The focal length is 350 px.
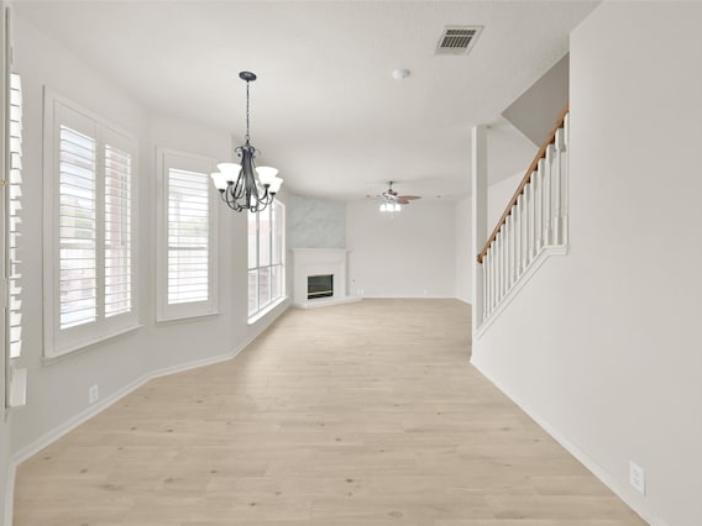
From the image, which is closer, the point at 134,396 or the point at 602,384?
the point at 602,384

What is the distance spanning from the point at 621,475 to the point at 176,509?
2.40 meters

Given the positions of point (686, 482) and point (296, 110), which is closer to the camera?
point (686, 482)

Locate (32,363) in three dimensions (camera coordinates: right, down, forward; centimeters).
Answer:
(-220, 69, 243)

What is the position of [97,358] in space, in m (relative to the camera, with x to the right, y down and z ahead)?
(-2.15, 0.81, 2.98)

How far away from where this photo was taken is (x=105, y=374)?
307 cm

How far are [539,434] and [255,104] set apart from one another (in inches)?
149

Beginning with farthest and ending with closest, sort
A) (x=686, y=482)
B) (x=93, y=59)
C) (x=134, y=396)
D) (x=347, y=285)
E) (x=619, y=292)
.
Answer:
(x=347, y=285) → (x=134, y=396) → (x=93, y=59) → (x=619, y=292) → (x=686, y=482)

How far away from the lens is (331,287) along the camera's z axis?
9882 mm

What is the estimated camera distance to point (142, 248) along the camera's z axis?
3553 mm

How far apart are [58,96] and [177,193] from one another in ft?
4.41

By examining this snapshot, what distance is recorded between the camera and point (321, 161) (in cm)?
572

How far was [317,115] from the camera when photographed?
3.77 metres

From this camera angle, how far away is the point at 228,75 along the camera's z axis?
9.60 feet

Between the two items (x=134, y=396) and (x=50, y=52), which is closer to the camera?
(x=50, y=52)

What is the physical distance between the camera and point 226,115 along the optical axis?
146 inches

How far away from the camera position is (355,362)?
4.29m

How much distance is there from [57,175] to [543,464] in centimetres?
389

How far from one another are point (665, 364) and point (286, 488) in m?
2.06

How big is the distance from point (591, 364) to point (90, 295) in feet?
12.2

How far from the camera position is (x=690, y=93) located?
59.8 inches

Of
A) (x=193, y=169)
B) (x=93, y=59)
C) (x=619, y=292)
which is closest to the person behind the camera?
(x=619, y=292)

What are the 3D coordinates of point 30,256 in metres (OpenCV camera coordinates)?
(-2.20, -0.05, 2.41)
